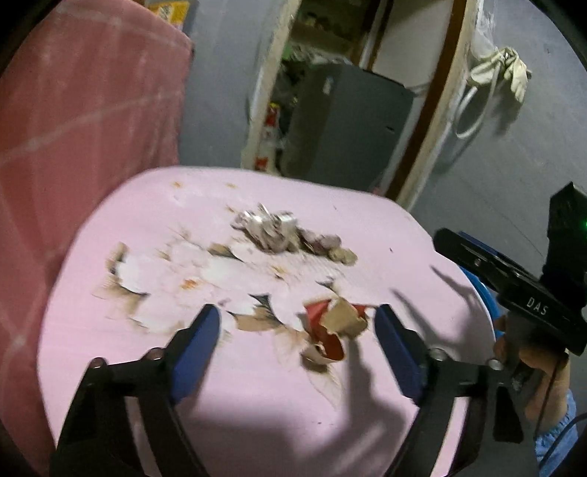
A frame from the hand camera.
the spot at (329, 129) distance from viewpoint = 1027 millimetres.
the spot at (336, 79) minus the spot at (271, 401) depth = 785 millimetres.
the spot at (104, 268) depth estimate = 127 millimetres.
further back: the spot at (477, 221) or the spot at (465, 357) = The spot at (477, 221).
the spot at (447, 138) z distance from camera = 756 millimetres.
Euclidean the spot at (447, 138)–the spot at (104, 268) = 1122 millimetres.
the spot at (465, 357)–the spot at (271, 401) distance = 177 millimetres.
